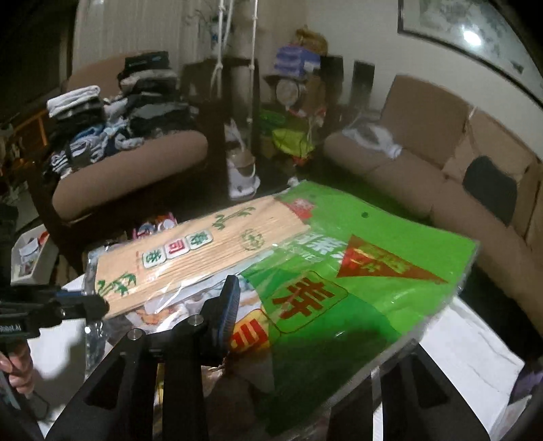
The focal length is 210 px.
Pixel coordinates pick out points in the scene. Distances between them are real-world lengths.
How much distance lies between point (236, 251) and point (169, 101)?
0.898 metres

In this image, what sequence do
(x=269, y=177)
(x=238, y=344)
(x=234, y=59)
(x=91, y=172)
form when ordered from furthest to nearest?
(x=269, y=177) > (x=234, y=59) > (x=91, y=172) > (x=238, y=344)

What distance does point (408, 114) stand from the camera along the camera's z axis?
3.161ft

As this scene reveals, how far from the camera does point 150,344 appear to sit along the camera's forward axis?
6.7 cm

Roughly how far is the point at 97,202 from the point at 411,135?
1654mm

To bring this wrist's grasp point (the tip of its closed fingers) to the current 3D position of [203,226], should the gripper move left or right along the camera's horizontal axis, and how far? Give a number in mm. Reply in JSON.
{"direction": "left", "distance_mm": 57}

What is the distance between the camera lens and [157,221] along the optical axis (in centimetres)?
83.1

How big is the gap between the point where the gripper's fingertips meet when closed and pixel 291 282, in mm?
16

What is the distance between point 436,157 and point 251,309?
1.338 m

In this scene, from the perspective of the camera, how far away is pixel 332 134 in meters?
0.955

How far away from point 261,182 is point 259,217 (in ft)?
3.837

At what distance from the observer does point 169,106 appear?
2.371ft

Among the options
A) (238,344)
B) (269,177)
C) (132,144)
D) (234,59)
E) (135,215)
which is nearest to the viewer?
(238,344)

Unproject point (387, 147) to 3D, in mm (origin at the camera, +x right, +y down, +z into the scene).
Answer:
(591, -380, 844)

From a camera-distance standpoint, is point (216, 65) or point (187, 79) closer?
point (216, 65)

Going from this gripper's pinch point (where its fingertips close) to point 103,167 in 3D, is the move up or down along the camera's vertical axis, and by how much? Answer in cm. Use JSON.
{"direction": "up", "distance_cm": 25.4}

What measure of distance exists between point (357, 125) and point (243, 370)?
3.660 ft

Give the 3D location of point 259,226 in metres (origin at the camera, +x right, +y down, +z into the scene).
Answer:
(-0.006, 0.001, 0.170)

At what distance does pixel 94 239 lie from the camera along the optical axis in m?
0.663

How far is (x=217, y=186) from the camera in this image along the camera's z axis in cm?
96.8

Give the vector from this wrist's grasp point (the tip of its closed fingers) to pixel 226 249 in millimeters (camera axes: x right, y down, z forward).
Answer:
(-31, -18, 25)

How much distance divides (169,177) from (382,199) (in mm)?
891

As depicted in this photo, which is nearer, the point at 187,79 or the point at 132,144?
the point at 132,144

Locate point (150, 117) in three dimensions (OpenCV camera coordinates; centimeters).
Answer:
(-47.4, -44.3, 67.9)

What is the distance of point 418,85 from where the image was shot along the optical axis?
842 millimetres

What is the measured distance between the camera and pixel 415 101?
90.0 centimetres

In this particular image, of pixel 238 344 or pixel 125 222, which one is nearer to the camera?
pixel 238 344
